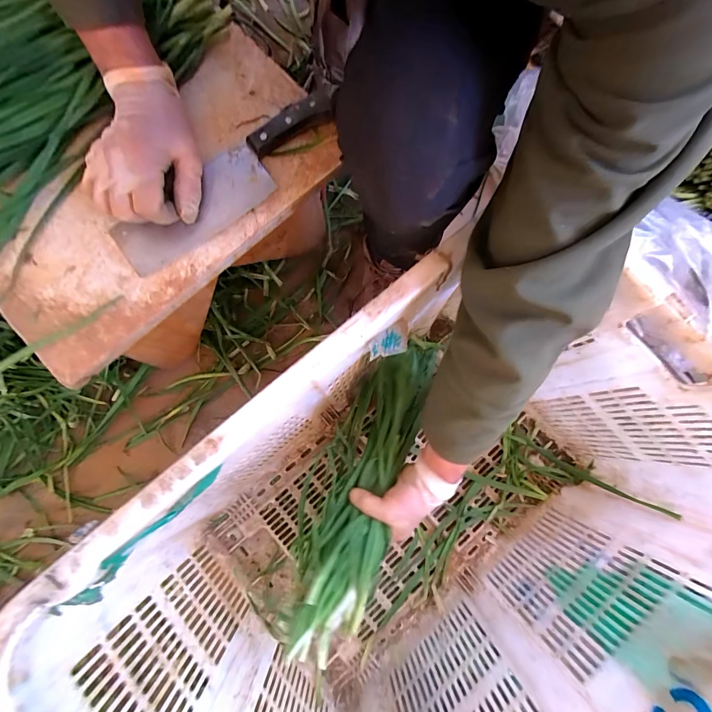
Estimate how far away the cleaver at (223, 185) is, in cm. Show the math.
Opposite edges: (124, 258), (332, 113)
Actual span ~ 27.4 cm
Span in pixels = sqrt((332 - 124)**2 + (258 - 113)**2) = 254 px
Focal length ~ 360 px
Depth = focal length * actual span / span in pixels = 360 * 27.4 / 254 = 38.8 cm
